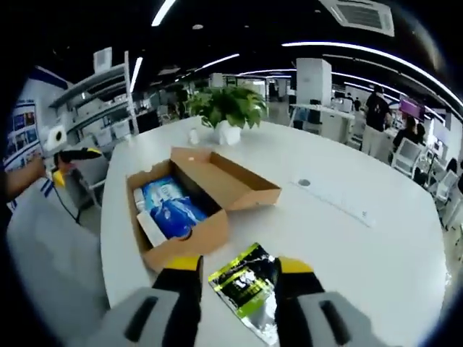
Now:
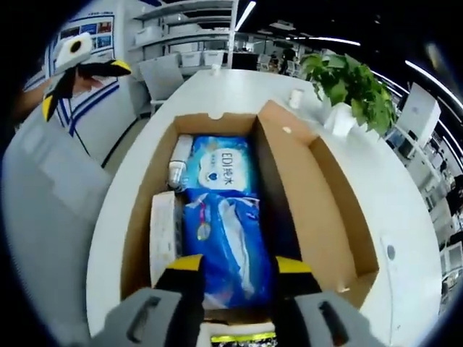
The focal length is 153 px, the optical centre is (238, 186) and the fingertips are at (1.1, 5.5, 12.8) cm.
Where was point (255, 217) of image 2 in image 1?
[190, 201]
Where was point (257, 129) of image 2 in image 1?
[174, 167]
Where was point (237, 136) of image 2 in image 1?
[165, 176]
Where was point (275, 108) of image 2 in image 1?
[178, 150]
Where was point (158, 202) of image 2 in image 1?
[141, 218]
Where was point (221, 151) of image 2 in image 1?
[159, 188]
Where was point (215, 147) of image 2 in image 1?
[156, 188]
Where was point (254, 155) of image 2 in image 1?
[179, 181]
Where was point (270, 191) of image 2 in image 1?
[193, 189]
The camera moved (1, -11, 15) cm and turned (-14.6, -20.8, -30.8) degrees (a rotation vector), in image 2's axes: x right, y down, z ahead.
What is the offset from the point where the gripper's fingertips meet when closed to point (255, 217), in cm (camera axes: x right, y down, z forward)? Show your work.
Same point in image 1: (190, 201)
Lens distortion: small
Corrected for the turn = (190, 201) rotated by (14.6, 20.8, 30.8) degrees = (254, 152)
Disparity in y = 152 - 217 = -65 px
Pixels from centre = 152 - 186 = -34 px
Depth = (focal length * move down - pixels from centre * move ahead) / disparity = (153 * (-11) - (-34) * 15) / (-65) = (-1683 - (-510)) / (-65) = -1173 / (-65) = 18.0 cm
Right of the camera ≈ 2.1 cm
Down from the camera ≈ 3.8 cm
Offset = (right, down, depth) - fingertips = (2.1, 3.8, 18.0) - (1.1, 5.5, 12.8) = (1.0, -1.7, 5.2) cm
Is that point where the fingertips would close? no
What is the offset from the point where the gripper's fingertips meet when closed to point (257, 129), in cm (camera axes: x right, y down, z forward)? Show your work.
Same point in image 1: (174, 167)
Lens distortion: too large to triangulate
Estimated depth ≈ 27.5 cm
Right of the camera ≈ 3.6 cm
Down from the camera ≈ -10.7 cm
Offset = (right, down, depth) - fingertips = (3.6, -10.7, 27.5) - (1.1, 5.5, 12.8) = (2.5, -16.2, 14.7) cm
Is that point where the fingertips would close? no
